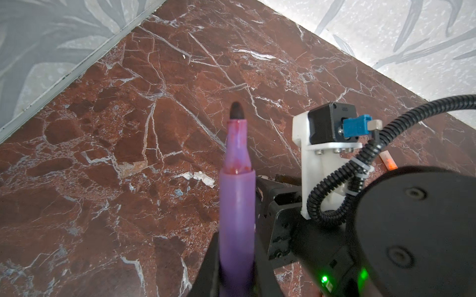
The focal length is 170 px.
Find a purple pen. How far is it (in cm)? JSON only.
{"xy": [237, 200], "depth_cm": 6.4}
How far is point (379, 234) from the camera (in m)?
0.066
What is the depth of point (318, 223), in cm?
13.6
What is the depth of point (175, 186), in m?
0.221
